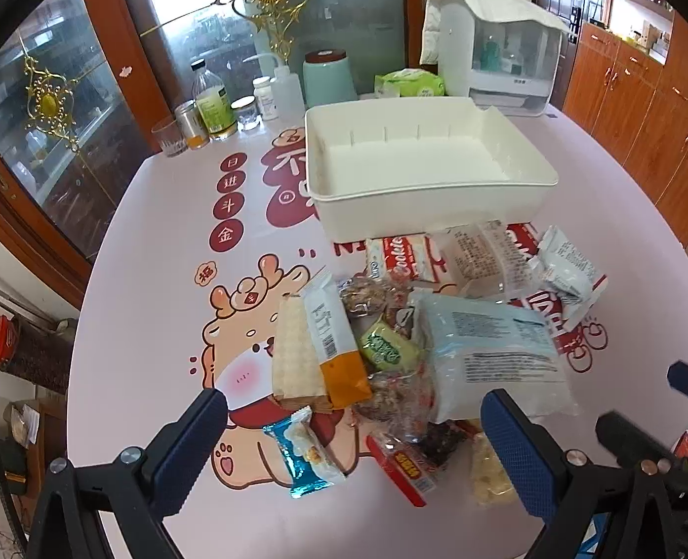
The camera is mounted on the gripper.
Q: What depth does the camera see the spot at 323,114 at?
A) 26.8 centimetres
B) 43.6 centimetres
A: B
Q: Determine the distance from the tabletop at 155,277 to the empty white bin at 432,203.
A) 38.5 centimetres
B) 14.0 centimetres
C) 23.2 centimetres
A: A
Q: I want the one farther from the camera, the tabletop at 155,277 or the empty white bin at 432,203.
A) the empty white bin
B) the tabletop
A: B
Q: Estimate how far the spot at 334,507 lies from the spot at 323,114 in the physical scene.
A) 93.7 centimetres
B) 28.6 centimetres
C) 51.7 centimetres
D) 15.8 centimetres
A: C
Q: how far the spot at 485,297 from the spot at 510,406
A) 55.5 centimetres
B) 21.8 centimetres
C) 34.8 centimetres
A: B
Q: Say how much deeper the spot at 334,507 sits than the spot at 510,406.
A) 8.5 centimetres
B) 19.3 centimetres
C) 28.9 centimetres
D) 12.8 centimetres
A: D
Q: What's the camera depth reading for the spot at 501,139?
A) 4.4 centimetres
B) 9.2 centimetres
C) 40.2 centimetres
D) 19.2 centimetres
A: C
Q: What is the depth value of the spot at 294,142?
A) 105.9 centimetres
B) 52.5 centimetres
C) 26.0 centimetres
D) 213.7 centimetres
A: B
